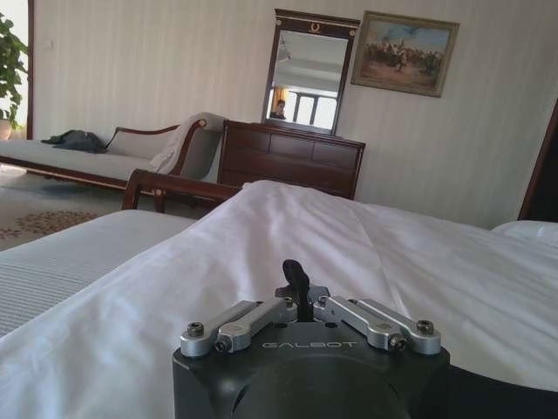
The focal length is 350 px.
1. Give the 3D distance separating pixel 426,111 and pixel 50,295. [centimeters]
Approximately 319.6 centimeters.
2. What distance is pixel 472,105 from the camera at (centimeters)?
About 304.2 centimeters from the camera.
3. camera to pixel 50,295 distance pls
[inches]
Depth: 25.9 inches.
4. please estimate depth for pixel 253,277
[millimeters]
Roughly 466 millimeters from the viewpoint.
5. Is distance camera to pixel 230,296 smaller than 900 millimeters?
Yes.
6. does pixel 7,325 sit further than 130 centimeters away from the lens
No.
